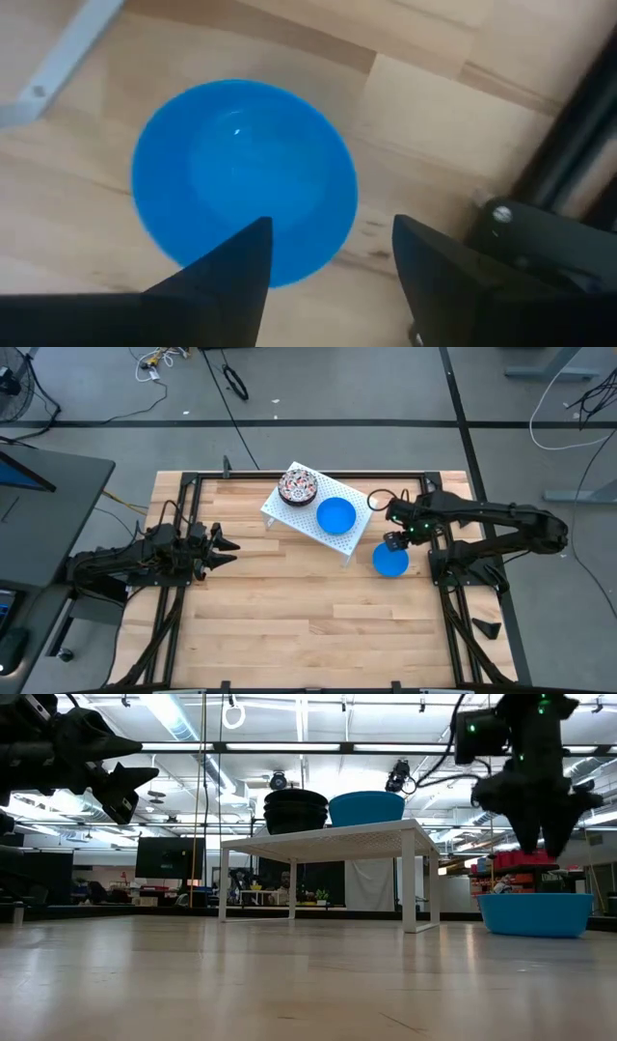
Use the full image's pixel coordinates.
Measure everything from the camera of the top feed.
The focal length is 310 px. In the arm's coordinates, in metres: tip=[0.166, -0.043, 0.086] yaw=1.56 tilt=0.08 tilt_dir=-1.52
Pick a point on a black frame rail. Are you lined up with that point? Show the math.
Black frame rail: at (569, 145)
Where the gripper would land: (334, 153)
Gap right in the picture ≈ 0.139 m
Gap up in the picture ≈ 0.009 m
Picture right, in the arm's axes = (cos(yaw), sin(yaw)) = (cos(1.56), sin(1.56)) = (0.011, 1.000)
Picture up, in the arm's axes = (-sin(yaw), cos(yaw)) = (-1.000, 0.011)
Move = gap right × picture right + gap up × picture up = 0.139 × (0.011, 1.000) + 0.009 × (-1.000, 0.011) = (-0.007, 0.139) m
Goal = tip + move = (0.166, -0.043) + (-0.007, 0.139) = (0.159, 0.096) m
Distance to move = √((-0.007)² + 0.139²) = 0.139 m
Lined up (within 0.02 m)? 0.139 ≥ 0.02, so no
